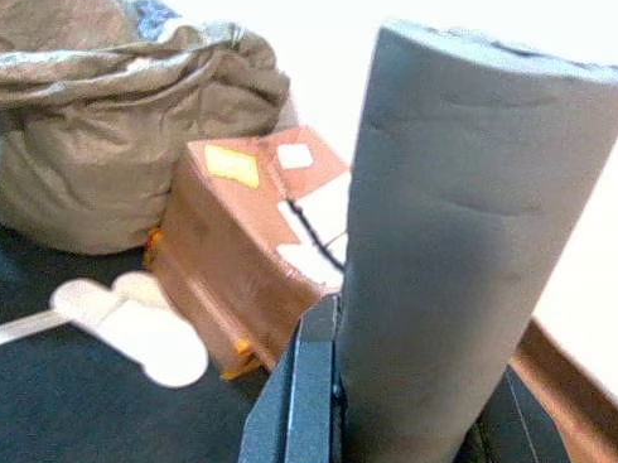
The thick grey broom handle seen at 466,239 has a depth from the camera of 0.054 metres.
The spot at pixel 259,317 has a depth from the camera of 0.852 metres.
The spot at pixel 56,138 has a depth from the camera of 0.841 metres.
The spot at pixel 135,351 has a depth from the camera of 0.907 metres.
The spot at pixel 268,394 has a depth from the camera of 0.077 metres.
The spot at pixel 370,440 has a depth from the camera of 0.071 metres.
